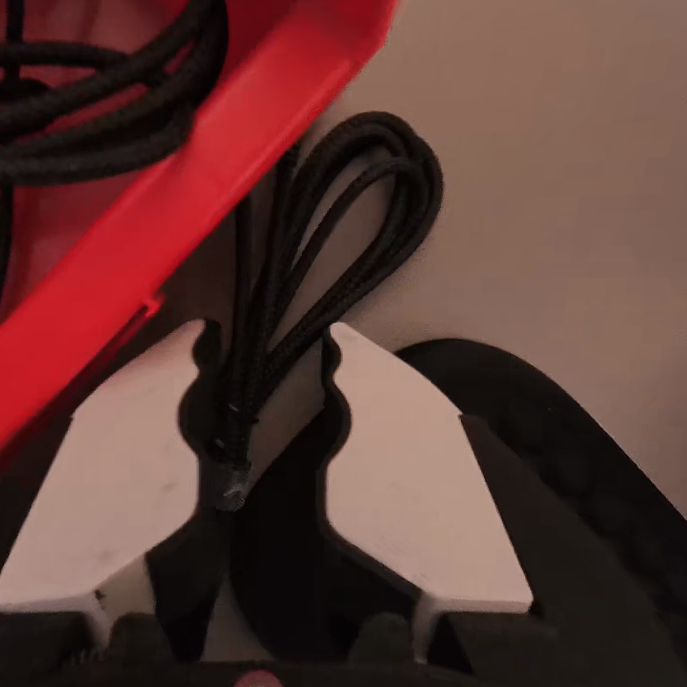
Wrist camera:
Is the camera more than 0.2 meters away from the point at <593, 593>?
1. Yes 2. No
2
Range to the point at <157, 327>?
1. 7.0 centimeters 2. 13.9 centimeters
2
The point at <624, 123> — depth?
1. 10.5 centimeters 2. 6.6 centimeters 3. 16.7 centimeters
3
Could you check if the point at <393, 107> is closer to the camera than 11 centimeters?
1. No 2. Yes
1
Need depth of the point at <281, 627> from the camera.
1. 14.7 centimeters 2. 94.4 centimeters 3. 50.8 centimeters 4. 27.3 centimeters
1
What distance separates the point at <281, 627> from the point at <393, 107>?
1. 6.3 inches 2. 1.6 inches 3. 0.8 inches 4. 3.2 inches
1
